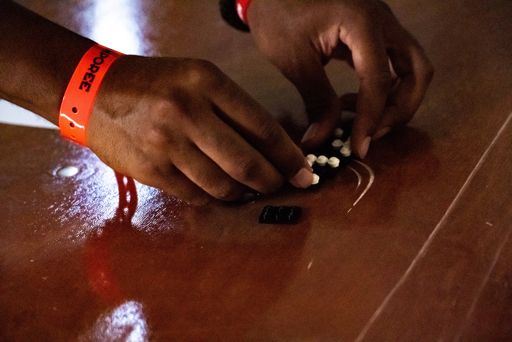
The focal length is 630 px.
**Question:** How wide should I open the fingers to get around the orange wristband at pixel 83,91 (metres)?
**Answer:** Around 0.019 metres across.

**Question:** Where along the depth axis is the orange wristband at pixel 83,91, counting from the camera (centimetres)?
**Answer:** Depth: 41.9 centimetres.

